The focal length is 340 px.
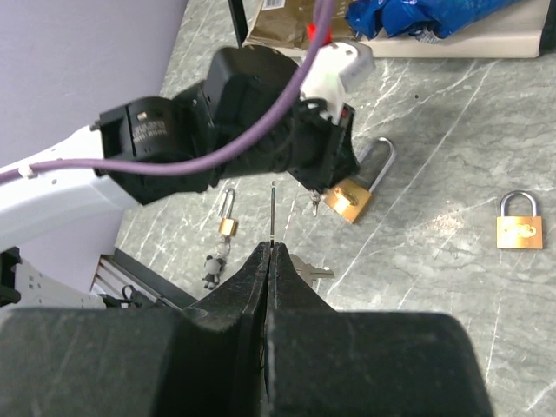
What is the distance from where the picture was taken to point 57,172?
0.859 ft

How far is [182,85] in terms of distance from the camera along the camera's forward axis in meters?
0.784

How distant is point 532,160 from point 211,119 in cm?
31.4

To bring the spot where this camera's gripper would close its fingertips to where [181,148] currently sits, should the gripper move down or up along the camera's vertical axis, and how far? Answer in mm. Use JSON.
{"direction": "up", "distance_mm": 63}

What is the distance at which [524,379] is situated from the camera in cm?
30.8

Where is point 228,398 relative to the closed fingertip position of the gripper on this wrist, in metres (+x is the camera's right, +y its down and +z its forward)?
(-0.004, 0.015, -0.090)

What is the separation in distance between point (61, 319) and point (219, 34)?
31.63 inches

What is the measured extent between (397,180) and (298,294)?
363 mm

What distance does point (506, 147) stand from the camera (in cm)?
35.4

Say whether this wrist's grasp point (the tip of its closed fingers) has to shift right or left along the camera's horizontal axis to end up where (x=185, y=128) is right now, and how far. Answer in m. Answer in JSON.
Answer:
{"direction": "left", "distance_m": 0.078}

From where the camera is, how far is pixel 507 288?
0.329 metres

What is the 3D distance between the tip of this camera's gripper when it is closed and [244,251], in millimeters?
416

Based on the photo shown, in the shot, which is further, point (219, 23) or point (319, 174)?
point (219, 23)

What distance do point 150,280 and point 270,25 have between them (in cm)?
53.9

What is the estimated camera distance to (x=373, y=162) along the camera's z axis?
0.445 metres

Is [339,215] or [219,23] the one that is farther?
[219,23]

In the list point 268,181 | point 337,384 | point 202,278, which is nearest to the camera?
point 337,384

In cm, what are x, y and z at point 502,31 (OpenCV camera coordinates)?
(22.7, -18.2, 35.2)

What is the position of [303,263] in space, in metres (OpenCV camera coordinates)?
(0.026, 0.077, 0.461)

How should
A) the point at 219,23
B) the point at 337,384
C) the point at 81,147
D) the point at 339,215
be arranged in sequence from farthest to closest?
the point at 219,23, the point at 339,215, the point at 81,147, the point at 337,384

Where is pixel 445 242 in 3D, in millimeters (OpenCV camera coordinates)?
(176, 40, 372)

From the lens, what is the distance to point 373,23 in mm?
373

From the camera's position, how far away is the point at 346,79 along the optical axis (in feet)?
1.034

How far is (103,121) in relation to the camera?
27.9cm

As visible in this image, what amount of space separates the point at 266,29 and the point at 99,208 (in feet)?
1.333

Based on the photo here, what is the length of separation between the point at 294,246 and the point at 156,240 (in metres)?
0.365

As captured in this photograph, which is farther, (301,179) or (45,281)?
(45,281)
